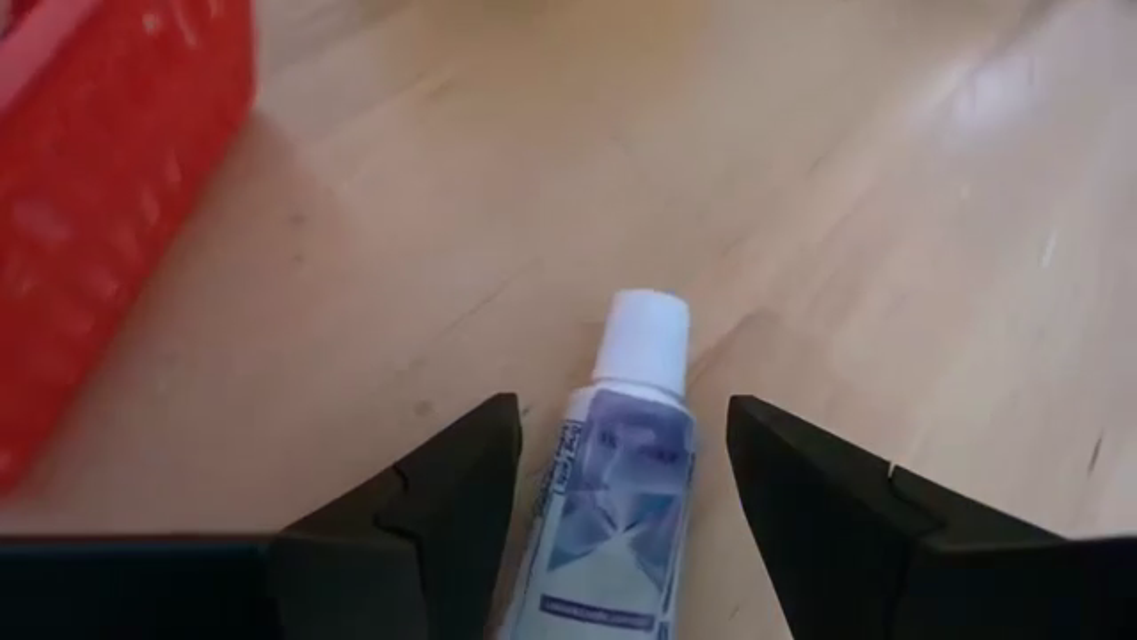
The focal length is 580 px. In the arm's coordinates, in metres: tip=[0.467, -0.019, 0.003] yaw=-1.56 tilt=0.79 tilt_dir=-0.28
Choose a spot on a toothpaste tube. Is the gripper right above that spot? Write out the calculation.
Toothpaste tube: at (620, 466)
Spot straight below the gripper: (626, 426)
Error right in the image ≈ -0.006 m
Error up in the image ≈ -0.009 m
Image right, in the arm's axes = (cos(yaw), sin(yaw)) = (cos(-1.56), sin(-1.56)) = (0.011, -1.000)
Image up, in the arm's axes = (-sin(yaw), cos(yaw)) = (1.000, 0.011)
Move = error right × image right + error up × image up = -0.006 × (0.011, -1.000) + (-0.009) × (1.000, 0.011) = (-0.009, 0.006) m
New position = tip + move = (0.467, -0.019) + (-0.009, 0.006) = (0.458, -0.013) m
Length of the move = √((-0.009)² + 0.006²) = 0.011 m
Lined up (within 0.02 m)? 0.011 < 0.02, so yes
